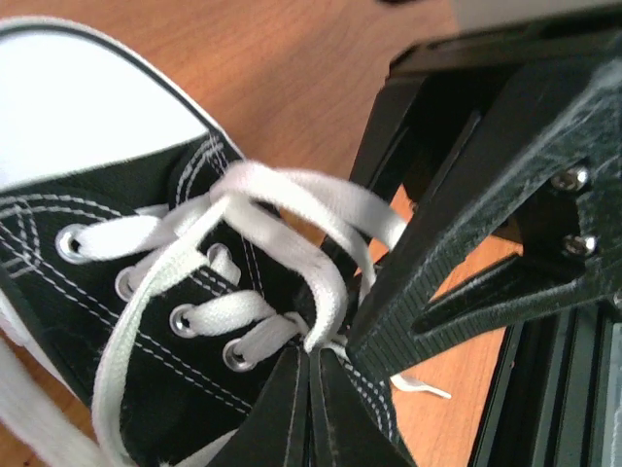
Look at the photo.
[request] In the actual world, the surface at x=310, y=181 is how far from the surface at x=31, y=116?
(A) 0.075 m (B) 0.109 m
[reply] A
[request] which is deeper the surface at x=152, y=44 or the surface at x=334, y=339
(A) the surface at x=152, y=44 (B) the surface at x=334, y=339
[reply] A
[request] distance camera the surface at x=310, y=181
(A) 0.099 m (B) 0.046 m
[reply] A
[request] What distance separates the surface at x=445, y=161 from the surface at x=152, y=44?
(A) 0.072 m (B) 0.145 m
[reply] B
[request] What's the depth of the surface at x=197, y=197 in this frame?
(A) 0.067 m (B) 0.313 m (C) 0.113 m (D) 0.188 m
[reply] C
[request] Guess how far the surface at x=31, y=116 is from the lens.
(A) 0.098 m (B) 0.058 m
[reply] A
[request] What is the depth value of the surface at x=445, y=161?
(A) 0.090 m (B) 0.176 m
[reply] A
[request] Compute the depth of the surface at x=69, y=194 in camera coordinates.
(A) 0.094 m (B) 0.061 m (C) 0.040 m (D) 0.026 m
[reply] A
